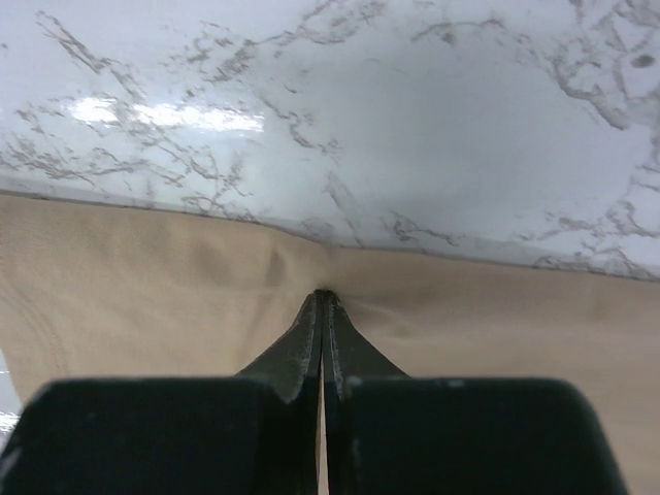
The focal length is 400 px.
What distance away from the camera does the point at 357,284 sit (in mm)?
147

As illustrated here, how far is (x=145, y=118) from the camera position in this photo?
0.395 feet

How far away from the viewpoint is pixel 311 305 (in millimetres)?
130

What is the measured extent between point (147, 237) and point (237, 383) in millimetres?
118

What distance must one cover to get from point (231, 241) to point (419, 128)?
0.072 meters

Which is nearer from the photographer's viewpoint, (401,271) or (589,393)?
(401,271)

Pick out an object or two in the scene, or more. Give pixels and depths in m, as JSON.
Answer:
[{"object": "tan t-shirt", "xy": [156, 279], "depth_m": 0.145}]

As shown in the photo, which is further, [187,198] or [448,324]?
[448,324]

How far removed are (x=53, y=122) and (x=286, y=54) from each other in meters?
0.074

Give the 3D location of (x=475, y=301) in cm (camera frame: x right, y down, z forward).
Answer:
(5.5, 2.0, 15.1)

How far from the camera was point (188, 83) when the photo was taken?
11.5 cm

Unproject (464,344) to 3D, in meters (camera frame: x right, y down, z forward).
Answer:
(0.055, 0.039, 0.162)

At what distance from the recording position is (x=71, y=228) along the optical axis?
0.137 metres

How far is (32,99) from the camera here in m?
0.118

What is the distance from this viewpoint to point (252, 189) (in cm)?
13.2

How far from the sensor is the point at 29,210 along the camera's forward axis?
134mm

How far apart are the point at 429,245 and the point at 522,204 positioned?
34mm

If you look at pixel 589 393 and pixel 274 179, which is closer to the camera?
pixel 274 179
